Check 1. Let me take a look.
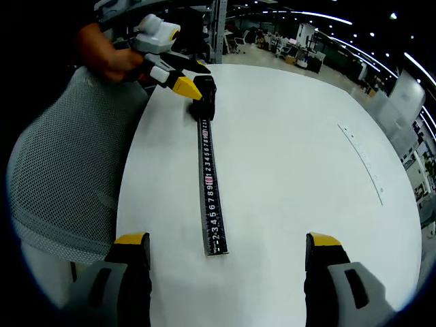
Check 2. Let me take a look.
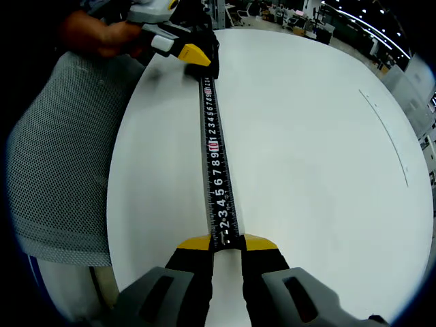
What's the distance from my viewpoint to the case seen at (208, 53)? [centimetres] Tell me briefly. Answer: Looks like 17.9 cm.
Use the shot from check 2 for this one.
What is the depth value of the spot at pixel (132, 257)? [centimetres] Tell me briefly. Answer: Estimated at 11.9 cm.
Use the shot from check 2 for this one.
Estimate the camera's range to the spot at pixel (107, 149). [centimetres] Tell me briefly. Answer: Around 18.2 cm.
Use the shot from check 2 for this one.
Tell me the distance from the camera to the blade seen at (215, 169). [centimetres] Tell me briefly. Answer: Roughly 13.8 cm from the viewpoint.
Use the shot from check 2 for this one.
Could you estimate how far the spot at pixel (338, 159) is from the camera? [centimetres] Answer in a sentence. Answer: The depth is 15.4 cm.
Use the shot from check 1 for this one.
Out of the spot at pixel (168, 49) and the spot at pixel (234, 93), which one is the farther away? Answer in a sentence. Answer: My answer is the spot at pixel (234, 93).
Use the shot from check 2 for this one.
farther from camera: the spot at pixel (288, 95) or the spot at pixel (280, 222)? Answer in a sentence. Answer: The spot at pixel (288, 95) lies farther out.
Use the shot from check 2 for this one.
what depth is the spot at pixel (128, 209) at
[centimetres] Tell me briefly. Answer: Depth: 14.2 cm.
